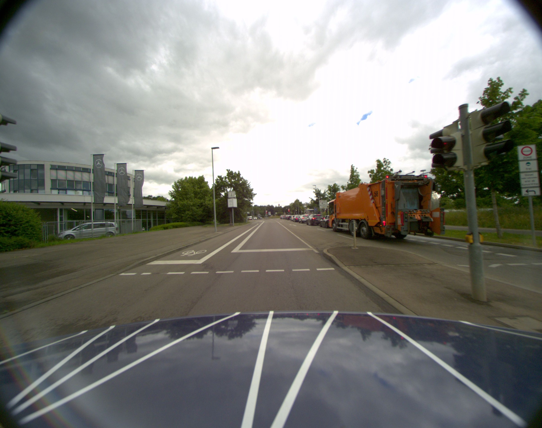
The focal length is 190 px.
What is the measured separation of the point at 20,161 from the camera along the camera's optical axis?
3203 centimetres

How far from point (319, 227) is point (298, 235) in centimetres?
936

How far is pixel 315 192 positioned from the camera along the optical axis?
1609 inches

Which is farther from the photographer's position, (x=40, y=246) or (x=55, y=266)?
(x=40, y=246)

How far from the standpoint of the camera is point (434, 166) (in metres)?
3.24

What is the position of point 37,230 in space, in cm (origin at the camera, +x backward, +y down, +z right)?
(-1254, 92, -1542)

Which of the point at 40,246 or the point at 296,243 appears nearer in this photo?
the point at 296,243

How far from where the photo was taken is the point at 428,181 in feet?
30.3

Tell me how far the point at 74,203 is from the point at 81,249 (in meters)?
22.9

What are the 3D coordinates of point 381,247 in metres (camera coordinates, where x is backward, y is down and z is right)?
(-9.20, 1.53, 5.29)

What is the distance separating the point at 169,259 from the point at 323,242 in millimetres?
8097

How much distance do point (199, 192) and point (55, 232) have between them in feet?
97.3

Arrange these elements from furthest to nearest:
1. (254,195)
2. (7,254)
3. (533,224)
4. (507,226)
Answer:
(254,195) > (507,226) > (533,224) > (7,254)

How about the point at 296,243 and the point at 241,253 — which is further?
the point at 296,243

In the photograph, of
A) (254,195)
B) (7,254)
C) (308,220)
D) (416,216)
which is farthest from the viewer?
(254,195)

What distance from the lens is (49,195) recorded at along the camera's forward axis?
84.5 feet

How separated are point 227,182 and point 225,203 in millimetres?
3801

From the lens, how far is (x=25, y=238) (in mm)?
11854

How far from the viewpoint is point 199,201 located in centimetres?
3764

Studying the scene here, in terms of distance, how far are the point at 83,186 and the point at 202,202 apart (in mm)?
20785

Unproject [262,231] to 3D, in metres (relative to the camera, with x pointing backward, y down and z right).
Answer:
(-20.68, 1.61, -1.05)

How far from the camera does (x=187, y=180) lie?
142 feet

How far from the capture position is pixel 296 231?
19771 mm
